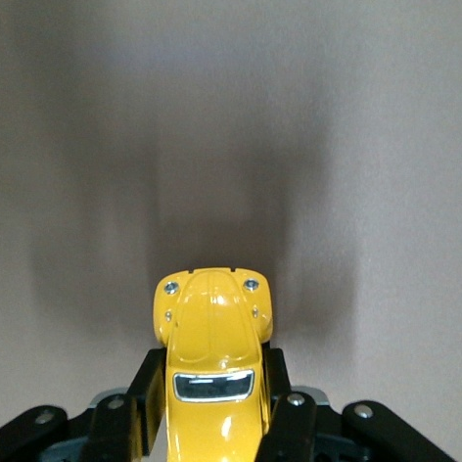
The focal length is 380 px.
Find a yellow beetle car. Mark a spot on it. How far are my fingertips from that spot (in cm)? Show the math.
Where the fingertips would meet: pixel (216, 366), depth: about 16.4 cm
Yellow beetle car: pixel (213, 322), depth: about 13.9 cm
Forward = object depth - fingertip depth = 13.9 - 16.4 = -2.5 cm
Right of the fingertips: about 0.1 cm
Down from the fingertips: about -2.5 cm
Distance = sqrt(forward^2 + right^2 + down^2) = sqrt((-2.5)^2 + 0.1^2 + (-2.5)^2) = 3.5 cm
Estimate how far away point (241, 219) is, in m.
0.161
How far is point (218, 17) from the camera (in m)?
0.149
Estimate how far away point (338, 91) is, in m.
0.152
